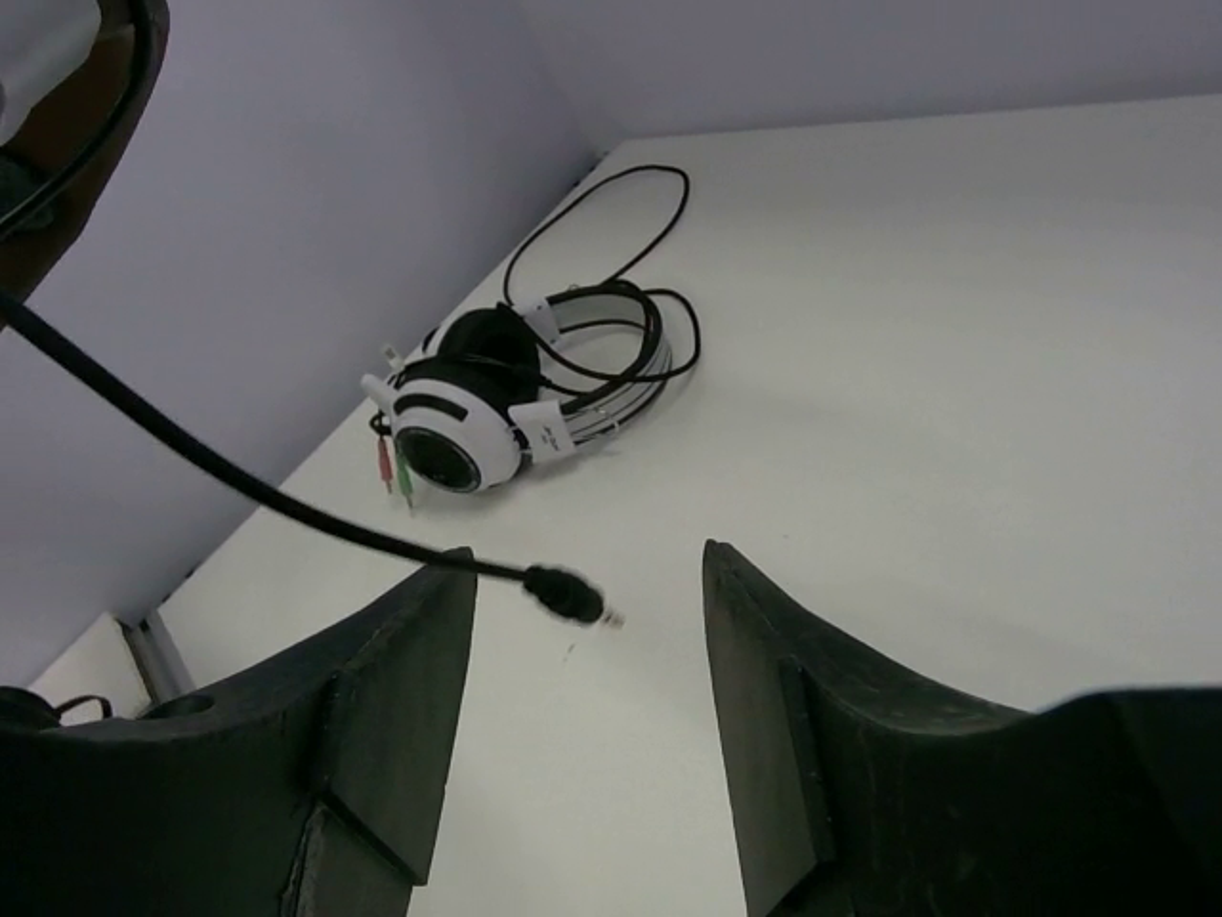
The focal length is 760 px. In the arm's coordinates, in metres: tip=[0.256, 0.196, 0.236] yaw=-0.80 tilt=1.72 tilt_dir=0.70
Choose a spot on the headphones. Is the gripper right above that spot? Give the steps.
Headphones: at (464, 415)
Where the gripper would land: (864, 916)
Error right in the image ≈ -0.166 m
Error up in the image ≈ 0.293 m
Image right, in the arm's axes = (cos(yaw), sin(yaw)) = (cos(-0.80), sin(-0.80)) = (0.697, -0.717)
Image up, in the arm's axes = (-sin(yaw), cos(yaw)) = (0.717, 0.697)
Move = error right · image right + error up · image up = -0.166 · (0.697, -0.717) + 0.293 · (0.717, 0.697) = (0.094, 0.323) m
Goal = tip + move = (0.256, 0.196) + (0.094, 0.323) = (0.350, 0.519) m
Length of the move = √(0.094² + 0.323²) = 0.336 m
Lined up (within 0.02 m)? 0.336 ≥ 0.02, so no
